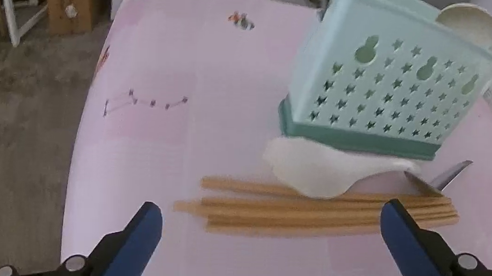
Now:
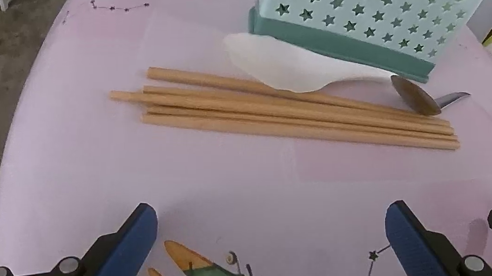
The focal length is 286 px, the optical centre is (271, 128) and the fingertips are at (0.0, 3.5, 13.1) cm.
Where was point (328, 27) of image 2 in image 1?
[351, 127]
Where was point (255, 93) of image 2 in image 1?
[294, 198]
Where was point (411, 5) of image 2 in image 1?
[424, 103]
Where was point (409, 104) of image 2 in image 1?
[419, 191]
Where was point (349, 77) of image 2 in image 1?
[370, 174]
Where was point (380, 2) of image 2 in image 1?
[398, 104]
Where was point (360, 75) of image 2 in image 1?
[379, 170]
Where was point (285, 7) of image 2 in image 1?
[316, 114]
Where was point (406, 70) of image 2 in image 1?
[416, 152]
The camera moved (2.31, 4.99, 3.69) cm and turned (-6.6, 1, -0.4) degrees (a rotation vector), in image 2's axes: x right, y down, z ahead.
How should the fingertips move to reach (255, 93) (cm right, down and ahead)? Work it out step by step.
Match in image 1: (294, 198)
Lens distortion: small
Corrected for the turn = (294, 198) rotated by (6.6, -1, 0.4) degrees = (288, 164)
Disparity in y = 164 - 93 = 71 px
Pixels from centre = 164 - 128 = 36 px
Depth = (focal length × move down - pixels from centre × move ahead) / disparity = (286 × 4.99 - 36 × 3.69) / 71 = (1427.14 - 132.84) / 71 = 1294.3 / 71 = 18.2 cm
Right of the camera = (x - centre x) × depth / focal length = (255 - 271) × 18.2 / 286 = -1.0 cm
Down from the camera = (y - centre y) × depth / focal length = (93 - 128) × 18.2 / 286 = -2.2 cm
From the fingertips = (right, down, depth) - fingertips = (-1.0, -2.2, 18.2) - (0.0, 3.5, 13.1) = (-1.0, -5.7, 5.1) cm
If I closed now, would that point be between the fingertips? no
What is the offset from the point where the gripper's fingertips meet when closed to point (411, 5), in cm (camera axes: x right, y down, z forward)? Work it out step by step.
Match in image 1: (424, 103)
Lens distortion: too large to triangulate
Estimated depth ≈ 19.1 cm
Right of the camera ≈ 10.9 cm
Down from the camera ≈ -9.7 cm
From the fingertips = (right, down, depth) - fingertips = (10.9, -9.7, 19.1) - (0.0, 3.5, 13.1) = (10.9, -13.2, 6.0) cm
If I closed now, would that point be between the fingertips? no
